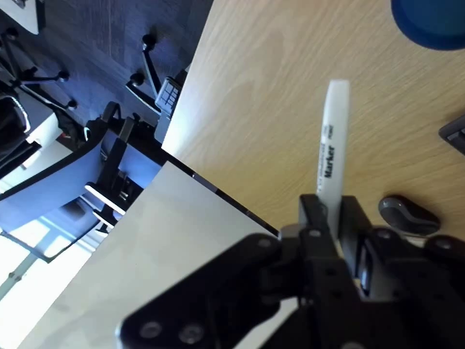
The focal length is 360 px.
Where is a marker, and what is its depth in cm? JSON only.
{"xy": [334, 150], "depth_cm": 15.7}
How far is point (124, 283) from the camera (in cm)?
88.3
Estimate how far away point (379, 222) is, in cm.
66.3
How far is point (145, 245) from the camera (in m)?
0.930
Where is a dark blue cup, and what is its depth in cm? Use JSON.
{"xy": [453, 22], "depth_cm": 25.6}
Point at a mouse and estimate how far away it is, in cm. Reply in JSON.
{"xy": [407, 214], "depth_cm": 55.3}
